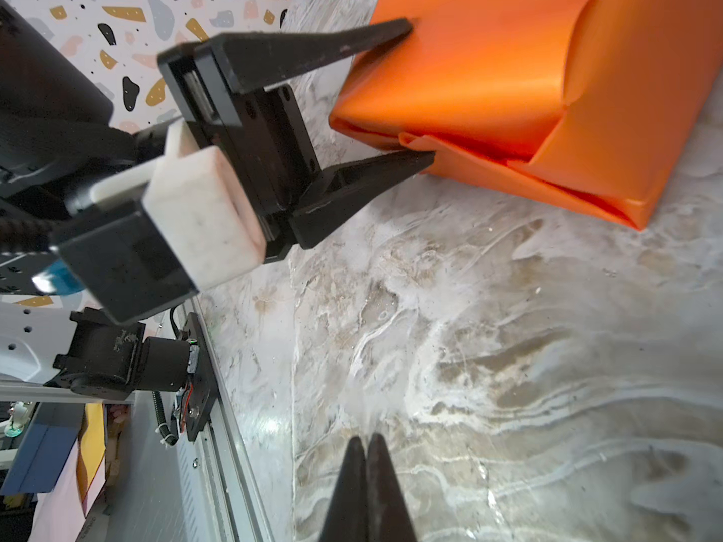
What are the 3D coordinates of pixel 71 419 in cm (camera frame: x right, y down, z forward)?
(-59.0, 28.1, 70.5)

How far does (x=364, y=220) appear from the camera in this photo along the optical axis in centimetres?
26.3

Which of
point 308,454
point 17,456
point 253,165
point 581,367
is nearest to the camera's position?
point 581,367

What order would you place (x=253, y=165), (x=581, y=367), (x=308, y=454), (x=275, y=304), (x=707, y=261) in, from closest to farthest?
1. (x=707, y=261)
2. (x=581, y=367)
3. (x=253, y=165)
4. (x=308, y=454)
5. (x=275, y=304)

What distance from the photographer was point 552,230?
0.497 feet

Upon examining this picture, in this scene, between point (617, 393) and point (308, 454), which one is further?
point (308, 454)

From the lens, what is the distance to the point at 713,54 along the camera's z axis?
0.104 m

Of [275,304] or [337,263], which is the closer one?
[337,263]

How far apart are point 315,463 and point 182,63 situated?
23.1cm

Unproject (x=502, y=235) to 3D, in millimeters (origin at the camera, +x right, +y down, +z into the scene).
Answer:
(71, -17, 170)

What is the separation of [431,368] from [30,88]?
0.218m

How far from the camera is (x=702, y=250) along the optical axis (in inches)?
4.43

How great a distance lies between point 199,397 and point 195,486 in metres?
0.086

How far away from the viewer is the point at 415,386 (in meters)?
0.190

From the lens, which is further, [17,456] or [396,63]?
[17,456]

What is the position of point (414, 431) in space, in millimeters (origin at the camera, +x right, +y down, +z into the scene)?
(28, 79, 183)

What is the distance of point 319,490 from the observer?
0.228 meters

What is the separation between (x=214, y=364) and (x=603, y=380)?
41.8 centimetres

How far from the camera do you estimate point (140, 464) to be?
0.571 m

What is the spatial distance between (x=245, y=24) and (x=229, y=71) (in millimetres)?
645

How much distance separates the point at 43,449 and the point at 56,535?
0.147 m

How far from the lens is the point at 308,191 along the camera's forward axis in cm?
19.5

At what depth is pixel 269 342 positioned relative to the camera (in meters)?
0.335
